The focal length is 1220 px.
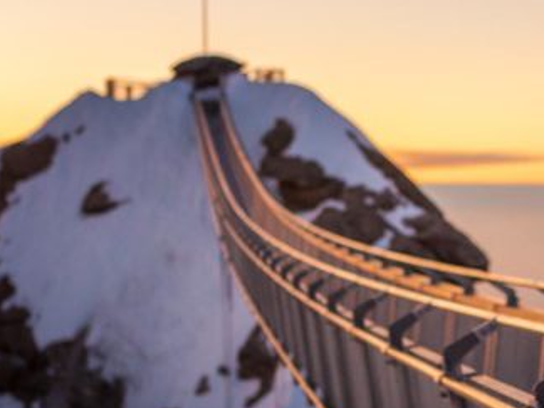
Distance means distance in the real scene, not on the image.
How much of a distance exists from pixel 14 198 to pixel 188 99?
456 inches

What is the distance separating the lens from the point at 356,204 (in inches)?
2301

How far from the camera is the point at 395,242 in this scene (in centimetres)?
5415

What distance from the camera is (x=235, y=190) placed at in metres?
53.8

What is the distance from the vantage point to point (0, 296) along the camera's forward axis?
6251 centimetres

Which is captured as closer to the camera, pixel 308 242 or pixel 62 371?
pixel 308 242

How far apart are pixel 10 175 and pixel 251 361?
32.3m

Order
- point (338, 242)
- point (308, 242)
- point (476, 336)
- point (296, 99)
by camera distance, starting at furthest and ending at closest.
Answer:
1. point (296, 99)
2. point (308, 242)
3. point (338, 242)
4. point (476, 336)

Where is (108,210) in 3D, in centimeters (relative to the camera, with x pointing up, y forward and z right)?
(-35, 6754, -843)

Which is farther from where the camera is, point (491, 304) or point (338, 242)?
point (338, 242)

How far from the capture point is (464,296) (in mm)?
11163

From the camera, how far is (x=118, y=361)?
54.3 meters

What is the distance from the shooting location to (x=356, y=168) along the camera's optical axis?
210 ft

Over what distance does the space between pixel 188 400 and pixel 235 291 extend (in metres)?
6.93

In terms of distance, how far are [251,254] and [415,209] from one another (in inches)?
1480

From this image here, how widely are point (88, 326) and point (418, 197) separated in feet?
62.5

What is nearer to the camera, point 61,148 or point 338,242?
point 338,242

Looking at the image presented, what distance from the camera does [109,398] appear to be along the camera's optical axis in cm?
5251

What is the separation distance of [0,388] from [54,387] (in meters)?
3.58

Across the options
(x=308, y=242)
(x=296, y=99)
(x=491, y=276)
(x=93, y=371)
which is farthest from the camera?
(x=296, y=99)

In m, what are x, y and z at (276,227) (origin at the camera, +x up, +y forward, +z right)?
(-0.66, 34.71, 0.15)

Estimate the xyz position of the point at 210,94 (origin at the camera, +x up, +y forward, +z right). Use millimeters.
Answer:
(6565, 75611, -3545)

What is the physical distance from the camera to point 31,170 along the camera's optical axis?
250 ft
